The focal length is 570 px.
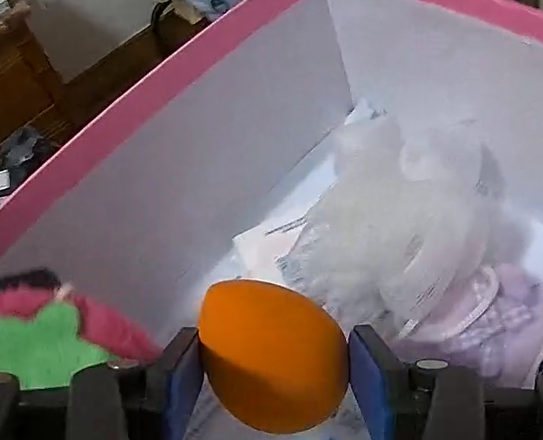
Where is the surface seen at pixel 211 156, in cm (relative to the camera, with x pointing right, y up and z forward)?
(-2.5, 2.7, 24.2)

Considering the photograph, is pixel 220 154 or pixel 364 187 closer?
pixel 364 187

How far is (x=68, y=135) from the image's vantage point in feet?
3.821

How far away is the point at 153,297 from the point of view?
25.6 centimetres

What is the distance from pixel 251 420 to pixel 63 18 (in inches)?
58.91

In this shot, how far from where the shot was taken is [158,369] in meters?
0.110

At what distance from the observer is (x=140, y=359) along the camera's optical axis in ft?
0.459

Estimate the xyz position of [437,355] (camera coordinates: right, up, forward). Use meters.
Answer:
(0.058, -0.048, 0.194)

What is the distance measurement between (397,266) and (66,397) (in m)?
0.135

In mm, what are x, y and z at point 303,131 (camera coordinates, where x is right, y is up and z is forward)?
(16, 43, 277)

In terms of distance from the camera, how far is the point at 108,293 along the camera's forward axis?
0.773 ft

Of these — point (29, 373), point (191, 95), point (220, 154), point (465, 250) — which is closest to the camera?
point (29, 373)

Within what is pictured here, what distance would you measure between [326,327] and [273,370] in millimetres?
17

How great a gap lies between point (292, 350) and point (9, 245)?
118 mm

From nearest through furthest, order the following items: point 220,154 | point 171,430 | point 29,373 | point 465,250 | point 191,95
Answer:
point 171,430
point 29,373
point 465,250
point 191,95
point 220,154

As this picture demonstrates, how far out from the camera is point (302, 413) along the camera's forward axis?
0.432 feet

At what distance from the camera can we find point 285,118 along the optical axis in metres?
0.262

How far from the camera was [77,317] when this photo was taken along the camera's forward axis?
138 millimetres

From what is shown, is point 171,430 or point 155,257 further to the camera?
point 155,257

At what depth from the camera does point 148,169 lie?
0.724ft

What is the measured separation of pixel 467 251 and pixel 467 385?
0.112m

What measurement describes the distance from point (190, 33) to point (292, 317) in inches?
62.27

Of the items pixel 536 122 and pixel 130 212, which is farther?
pixel 130 212
